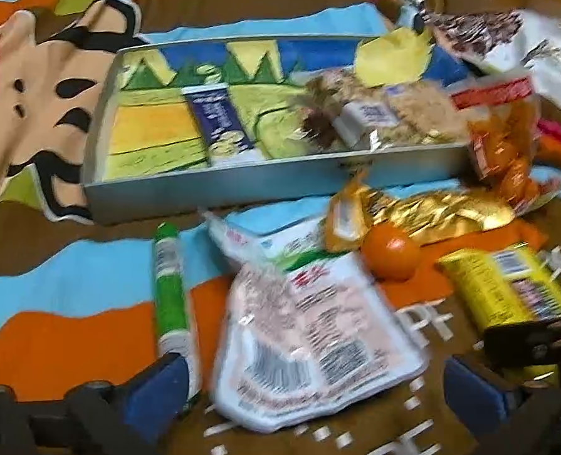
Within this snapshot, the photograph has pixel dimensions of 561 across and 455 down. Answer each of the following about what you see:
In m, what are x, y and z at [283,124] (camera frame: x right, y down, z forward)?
(0.002, -0.088, 0.393)

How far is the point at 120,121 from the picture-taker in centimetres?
40.0

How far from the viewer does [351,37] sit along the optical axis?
0.501 m

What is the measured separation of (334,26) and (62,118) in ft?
1.101

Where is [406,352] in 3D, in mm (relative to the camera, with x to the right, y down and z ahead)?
(52, 52, 184)

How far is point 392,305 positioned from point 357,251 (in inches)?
1.90

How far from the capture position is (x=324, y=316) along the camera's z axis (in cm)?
22.0

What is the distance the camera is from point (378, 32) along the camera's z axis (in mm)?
527

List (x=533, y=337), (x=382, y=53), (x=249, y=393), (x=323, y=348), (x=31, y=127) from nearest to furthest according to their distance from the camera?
1. (x=533, y=337)
2. (x=249, y=393)
3. (x=323, y=348)
4. (x=31, y=127)
5. (x=382, y=53)

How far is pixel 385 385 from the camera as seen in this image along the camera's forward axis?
17.0cm

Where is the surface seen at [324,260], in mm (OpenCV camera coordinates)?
(25, 18, 262)

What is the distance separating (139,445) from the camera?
0.070 m

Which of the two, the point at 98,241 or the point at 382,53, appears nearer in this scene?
the point at 98,241

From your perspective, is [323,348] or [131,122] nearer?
[323,348]

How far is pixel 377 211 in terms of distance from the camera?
0.290 m

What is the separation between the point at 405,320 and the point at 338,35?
39.0 centimetres

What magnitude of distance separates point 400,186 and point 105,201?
0.674 ft

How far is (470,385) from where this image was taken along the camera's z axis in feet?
0.382

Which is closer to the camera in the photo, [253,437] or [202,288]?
[253,437]

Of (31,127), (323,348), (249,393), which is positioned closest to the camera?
(249,393)

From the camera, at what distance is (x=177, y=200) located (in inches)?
11.76

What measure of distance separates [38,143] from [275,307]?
273 mm

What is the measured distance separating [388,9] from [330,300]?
20.02 inches
